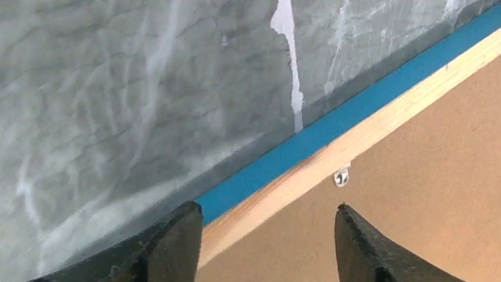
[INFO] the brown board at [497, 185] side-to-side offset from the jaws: 14.2 cm to the right
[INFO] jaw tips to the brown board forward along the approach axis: 7.5 cm
